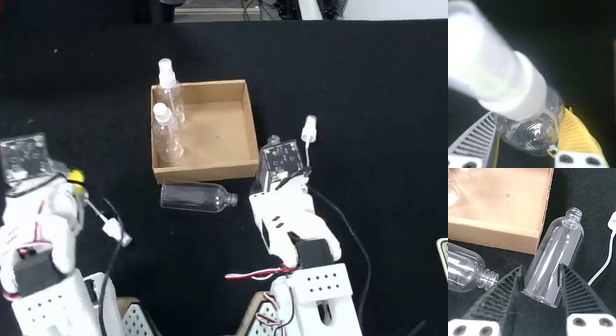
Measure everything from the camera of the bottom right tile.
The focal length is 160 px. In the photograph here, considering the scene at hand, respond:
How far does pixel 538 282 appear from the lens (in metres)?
0.15

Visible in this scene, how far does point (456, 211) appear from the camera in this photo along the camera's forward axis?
208 millimetres

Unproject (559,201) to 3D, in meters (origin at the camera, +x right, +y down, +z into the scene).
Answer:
(0.038, -0.069, 0.217)

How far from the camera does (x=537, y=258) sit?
16.0cm

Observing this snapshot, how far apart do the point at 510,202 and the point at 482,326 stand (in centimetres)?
17.0

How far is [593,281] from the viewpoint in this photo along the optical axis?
180mm

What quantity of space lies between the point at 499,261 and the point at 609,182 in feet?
0.63

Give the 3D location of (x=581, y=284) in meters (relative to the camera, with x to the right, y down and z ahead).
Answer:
(0.033, 0.022, 0.106)

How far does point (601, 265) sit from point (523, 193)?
0.452 feet

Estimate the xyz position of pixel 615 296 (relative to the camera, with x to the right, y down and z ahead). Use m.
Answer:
(0.094, 0.050, 0.175)

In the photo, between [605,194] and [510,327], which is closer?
[510,327]

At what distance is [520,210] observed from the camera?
20.9 centimetres

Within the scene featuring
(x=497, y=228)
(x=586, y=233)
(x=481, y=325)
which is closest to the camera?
(x=481, y=325)

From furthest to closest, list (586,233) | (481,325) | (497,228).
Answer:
(586,233), (497,228), (481,325)

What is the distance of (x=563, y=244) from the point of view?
0.16 meters

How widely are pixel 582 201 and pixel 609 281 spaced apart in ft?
0.37

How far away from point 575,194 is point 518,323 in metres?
0.18

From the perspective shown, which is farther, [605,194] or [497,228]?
[605,194]

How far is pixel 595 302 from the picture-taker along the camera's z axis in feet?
0.30

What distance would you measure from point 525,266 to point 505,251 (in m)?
0.03

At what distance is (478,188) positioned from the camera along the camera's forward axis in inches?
8.69

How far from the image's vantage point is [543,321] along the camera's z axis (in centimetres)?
16.7
